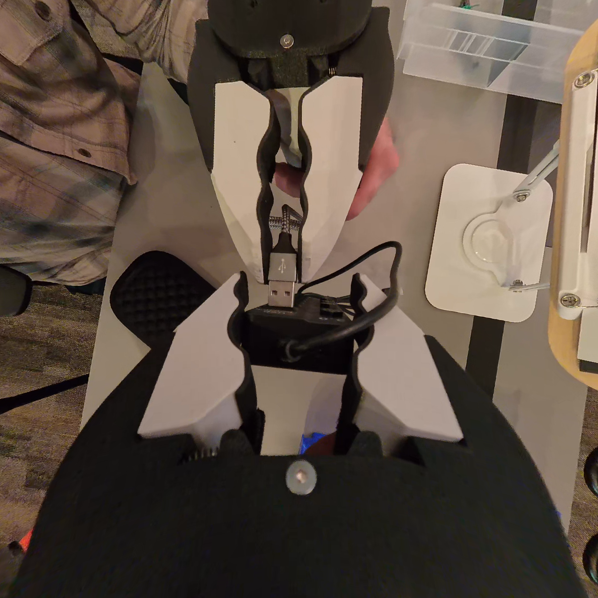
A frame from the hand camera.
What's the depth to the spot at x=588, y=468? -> 1.077 m
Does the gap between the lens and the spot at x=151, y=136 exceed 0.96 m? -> no
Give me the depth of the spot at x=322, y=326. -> 0.099 m
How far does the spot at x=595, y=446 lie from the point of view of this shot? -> 1.095 m
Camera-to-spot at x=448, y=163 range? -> 0.400 m
